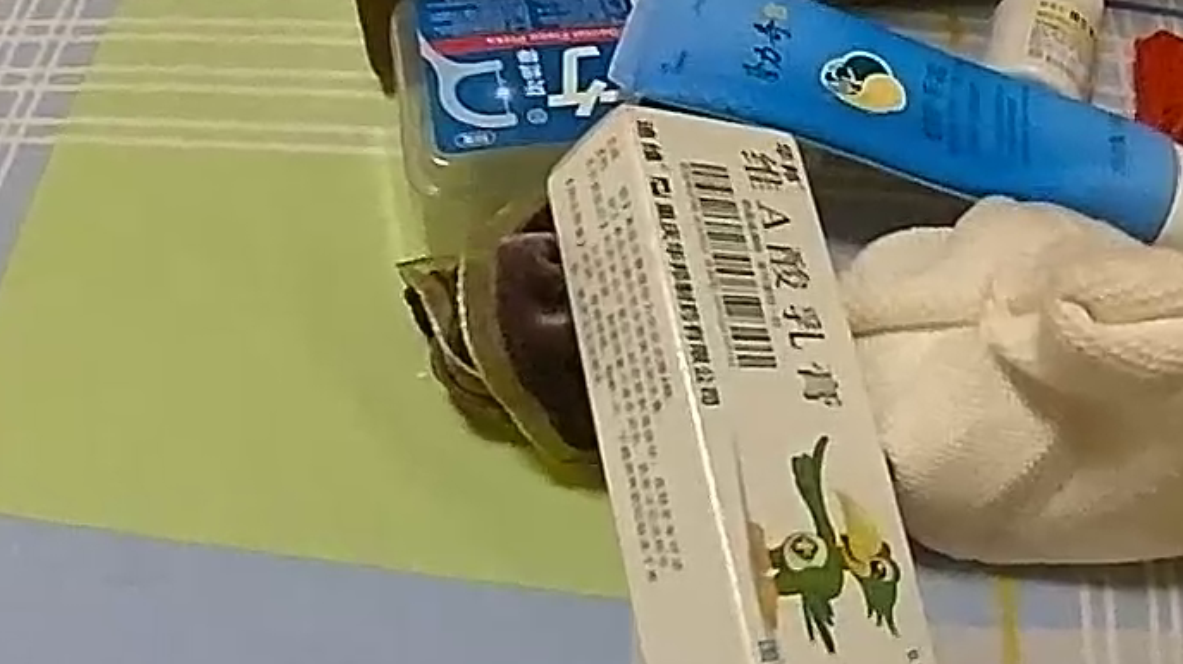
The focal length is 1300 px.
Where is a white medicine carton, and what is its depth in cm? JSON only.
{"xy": [787, 651], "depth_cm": 18.8}
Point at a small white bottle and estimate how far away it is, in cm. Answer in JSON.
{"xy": [1046, 23], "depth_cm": 27.4}
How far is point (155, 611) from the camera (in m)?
0.225
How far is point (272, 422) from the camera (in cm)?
24.8
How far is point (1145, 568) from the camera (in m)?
0.239
